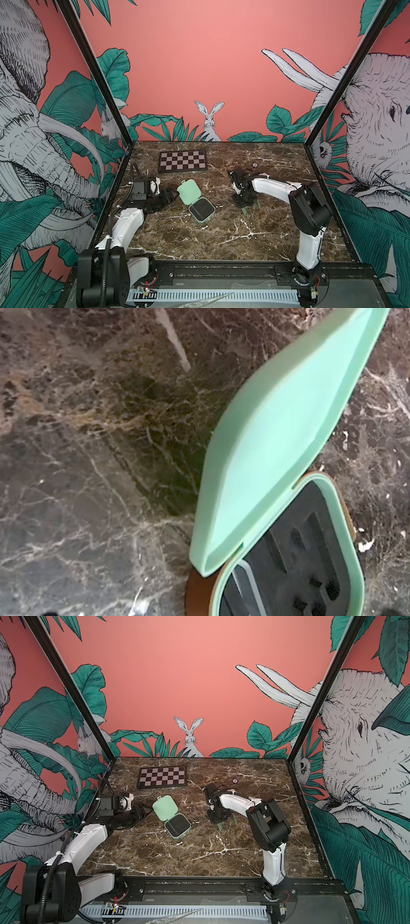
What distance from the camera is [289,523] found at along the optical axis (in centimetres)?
23.7

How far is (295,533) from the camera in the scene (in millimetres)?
242

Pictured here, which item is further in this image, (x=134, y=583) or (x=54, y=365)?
(x=134, y=583)

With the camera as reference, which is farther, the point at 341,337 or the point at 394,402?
the point at 394,402

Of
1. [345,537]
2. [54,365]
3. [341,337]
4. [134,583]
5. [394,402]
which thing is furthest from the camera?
[394,402]

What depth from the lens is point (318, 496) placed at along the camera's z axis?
9.88 inches

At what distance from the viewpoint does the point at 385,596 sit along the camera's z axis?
33.7 centimetres

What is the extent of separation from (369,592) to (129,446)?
0.225 m

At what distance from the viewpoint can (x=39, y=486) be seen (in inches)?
6.44

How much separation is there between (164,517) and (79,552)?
4.0 cm

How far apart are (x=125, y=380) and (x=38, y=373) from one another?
0.036 meters

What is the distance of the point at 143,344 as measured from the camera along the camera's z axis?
0.183m

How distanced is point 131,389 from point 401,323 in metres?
0.253

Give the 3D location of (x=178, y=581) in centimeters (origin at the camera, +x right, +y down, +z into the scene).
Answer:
(-1.2, 5.0, 20.9)

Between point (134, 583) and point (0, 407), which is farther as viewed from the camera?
point (134, 583)

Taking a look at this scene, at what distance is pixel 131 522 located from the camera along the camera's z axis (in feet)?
0.624

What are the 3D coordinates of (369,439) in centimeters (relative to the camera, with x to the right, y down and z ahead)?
(12.1, -1.7, 30.9)

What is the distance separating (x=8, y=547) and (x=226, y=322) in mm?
137

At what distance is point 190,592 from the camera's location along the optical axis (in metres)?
0.210

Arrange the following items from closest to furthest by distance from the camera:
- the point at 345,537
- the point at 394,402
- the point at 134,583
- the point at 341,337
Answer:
the point at 341,337 < the point at 134,583 < the point at 345,537 < the point at 394,402

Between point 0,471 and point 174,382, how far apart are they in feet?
0.265

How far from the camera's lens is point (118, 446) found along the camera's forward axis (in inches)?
7.17

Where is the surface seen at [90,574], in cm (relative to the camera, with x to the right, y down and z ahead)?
(-4.6, 4.1, 18.1)
